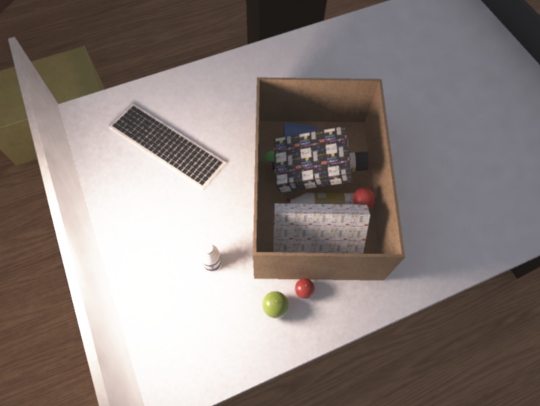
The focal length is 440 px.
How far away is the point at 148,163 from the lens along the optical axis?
1.509m

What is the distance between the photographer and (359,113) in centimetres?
155.3

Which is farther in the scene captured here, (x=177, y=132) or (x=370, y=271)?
(x=177, y=132)

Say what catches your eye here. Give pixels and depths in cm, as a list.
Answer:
- bottle [210, 257]: 124.3 cm
- keyboard [168, 146]: 152.0 cm
- box [320, 228]: 125.8 cm

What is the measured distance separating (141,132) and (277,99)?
1.637 feet

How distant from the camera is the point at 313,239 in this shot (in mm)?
1279

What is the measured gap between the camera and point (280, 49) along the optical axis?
175.2 centimetres

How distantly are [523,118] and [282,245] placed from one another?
1.049 meters

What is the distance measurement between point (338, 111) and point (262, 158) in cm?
31.5

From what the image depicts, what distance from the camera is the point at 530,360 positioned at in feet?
6.988

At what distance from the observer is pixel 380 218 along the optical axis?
1.355 m

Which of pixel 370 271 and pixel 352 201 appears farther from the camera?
pixel 352 201

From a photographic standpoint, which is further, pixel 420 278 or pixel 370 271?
pixel 420 278

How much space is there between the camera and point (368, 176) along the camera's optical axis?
1500mm

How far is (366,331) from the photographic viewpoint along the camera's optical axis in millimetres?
1274

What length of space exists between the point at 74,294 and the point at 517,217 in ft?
4.443

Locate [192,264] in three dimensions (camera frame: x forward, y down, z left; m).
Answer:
(1.351, 0.193, 0.243)

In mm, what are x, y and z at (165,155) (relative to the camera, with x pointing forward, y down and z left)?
(1507, -164, 364)
